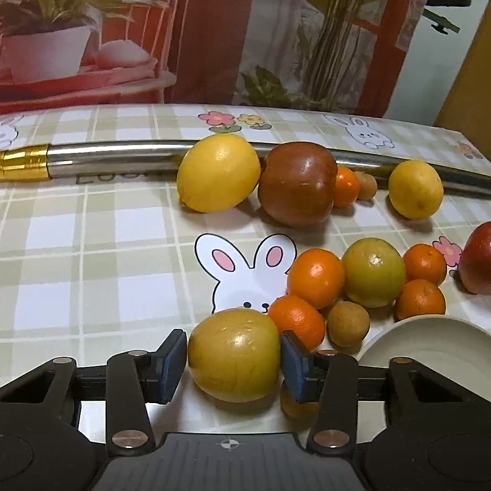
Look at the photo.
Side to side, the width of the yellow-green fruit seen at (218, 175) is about 5.9 cm.
